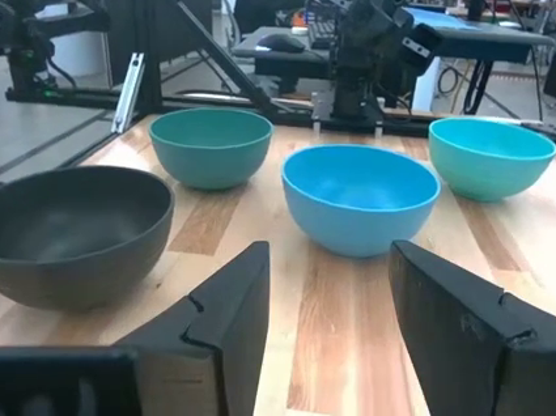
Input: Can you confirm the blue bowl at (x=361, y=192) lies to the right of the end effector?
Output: yep
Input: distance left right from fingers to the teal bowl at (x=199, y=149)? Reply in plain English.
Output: 10.7 centimetres to the left to line up with the teal bowl at (x=199, y=149).
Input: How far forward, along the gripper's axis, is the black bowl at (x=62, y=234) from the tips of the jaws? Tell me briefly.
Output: 22.9 centimetres from the fingertips.
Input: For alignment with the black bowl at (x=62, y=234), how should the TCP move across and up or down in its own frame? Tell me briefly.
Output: You'd move 20.7 centimetres to the left and 11.4 centimetres down.
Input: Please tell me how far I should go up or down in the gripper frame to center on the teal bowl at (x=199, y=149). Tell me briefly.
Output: Go 7.0 centimetres down.
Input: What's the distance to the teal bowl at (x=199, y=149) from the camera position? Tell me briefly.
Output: 45.1 centimetres.
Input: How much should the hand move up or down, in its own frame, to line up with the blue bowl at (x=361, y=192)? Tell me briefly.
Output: Shift 12.3 centimetres down.
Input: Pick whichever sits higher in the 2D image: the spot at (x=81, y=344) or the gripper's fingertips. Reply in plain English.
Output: In the 2D image, the gripper's fingertips appear higher than the spot at (x=81, y=344).
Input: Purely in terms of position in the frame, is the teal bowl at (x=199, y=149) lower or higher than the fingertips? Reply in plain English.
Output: The teal bowl at (x=199, y=149) is higher in the frame.
